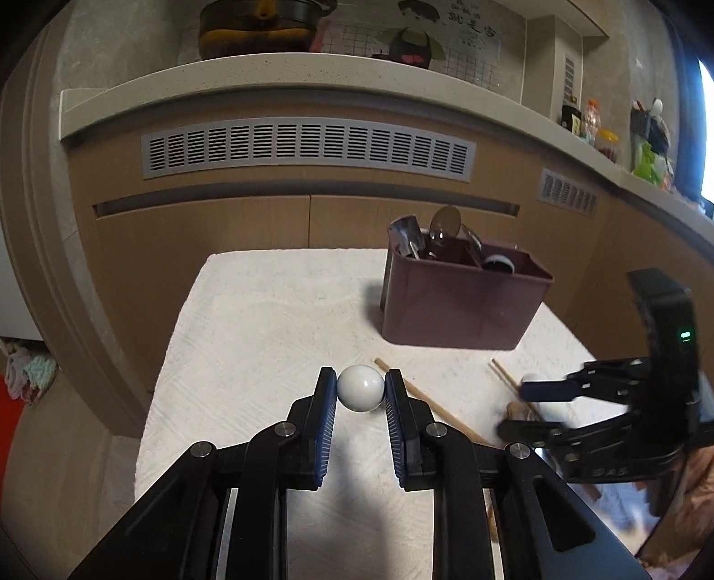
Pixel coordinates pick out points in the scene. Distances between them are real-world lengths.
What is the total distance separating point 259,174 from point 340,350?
310 mm

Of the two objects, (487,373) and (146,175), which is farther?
(146,175)

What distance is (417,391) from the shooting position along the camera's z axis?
24.3 centimetres

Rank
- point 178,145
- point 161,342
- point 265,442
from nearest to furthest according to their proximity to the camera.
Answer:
1. point 265,442
2. point 178,145
3. point 161,342

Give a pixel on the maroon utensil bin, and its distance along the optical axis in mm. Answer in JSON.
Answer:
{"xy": [453, 308], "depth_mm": 270}

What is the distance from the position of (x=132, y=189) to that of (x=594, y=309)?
1.23 metres

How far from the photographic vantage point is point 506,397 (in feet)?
0.80

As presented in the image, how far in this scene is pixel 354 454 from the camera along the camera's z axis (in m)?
0.19

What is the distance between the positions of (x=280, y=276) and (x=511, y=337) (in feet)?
1.05

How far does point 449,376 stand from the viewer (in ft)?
0.87

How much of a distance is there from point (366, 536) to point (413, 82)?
53.8 cm

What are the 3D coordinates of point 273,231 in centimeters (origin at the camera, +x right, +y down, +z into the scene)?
(-14.4, -10.2, 46.3)

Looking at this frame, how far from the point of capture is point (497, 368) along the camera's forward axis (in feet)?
0.91

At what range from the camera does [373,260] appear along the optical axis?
1.531 ft

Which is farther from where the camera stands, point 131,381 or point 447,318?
point 131,381

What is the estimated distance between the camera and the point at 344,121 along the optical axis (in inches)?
15.07

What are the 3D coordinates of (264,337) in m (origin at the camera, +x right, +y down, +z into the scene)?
(-0.099, 0.051, 0.284)

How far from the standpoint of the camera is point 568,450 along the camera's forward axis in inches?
4.24
